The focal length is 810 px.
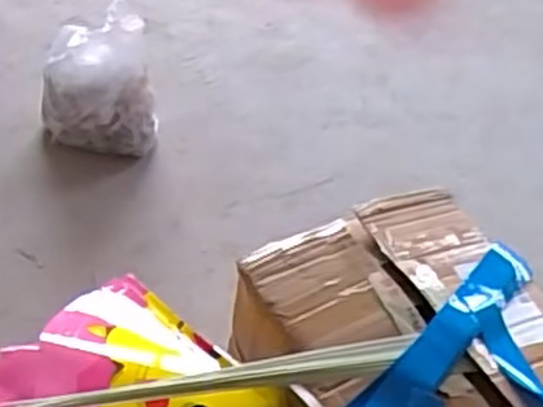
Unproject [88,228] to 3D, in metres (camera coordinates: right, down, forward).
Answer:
(-0.375, 0.053, 1.635)

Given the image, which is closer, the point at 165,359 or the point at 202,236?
the point at 165,359

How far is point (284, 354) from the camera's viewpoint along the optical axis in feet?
3.137

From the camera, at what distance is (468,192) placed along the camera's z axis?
1.752 meters

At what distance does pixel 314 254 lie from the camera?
1094 mm

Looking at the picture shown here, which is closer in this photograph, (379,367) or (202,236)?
(379,367)

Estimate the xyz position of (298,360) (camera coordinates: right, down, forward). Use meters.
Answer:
(0.028, 0.180, 0.954)

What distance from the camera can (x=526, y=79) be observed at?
197.9 centimetres

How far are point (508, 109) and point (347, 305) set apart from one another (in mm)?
1002

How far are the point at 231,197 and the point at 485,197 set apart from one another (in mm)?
516

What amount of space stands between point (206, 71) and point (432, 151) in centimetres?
54.2

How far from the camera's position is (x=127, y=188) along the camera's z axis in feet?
5.510

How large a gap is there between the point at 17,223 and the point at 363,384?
780mm

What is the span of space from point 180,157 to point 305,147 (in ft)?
0.890

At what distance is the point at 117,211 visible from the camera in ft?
5.409

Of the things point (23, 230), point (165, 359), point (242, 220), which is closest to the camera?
point (165, 359)

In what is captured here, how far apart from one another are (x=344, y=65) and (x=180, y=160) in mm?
535

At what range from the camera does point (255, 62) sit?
1986mm

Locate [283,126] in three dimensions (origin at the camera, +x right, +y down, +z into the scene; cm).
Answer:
(2.2, -16.9, 179.7)

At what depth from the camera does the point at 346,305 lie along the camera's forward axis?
1047 mm

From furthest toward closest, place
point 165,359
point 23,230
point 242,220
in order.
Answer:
1. point 242,220
2. point 23,230
3. point 165,359

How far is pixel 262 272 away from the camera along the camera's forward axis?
42.22 inches

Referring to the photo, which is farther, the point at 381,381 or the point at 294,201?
the point at 294,201
